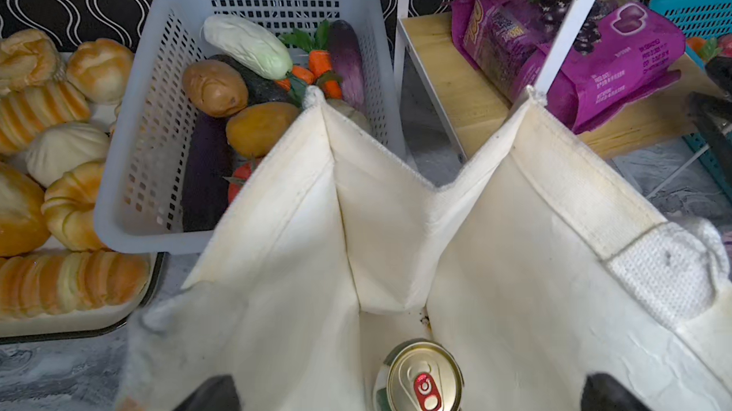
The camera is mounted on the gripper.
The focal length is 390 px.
Suppose a robot drags the canvas tote at (527, 244) a little to the right. Relative to the image, is that toward the centre or away from the centre? away from the centre
If the items were listed from top to bottom as they appear in the image, would the canvas tote at (527, 244) come after the green-labelled can at (424, 387)? no
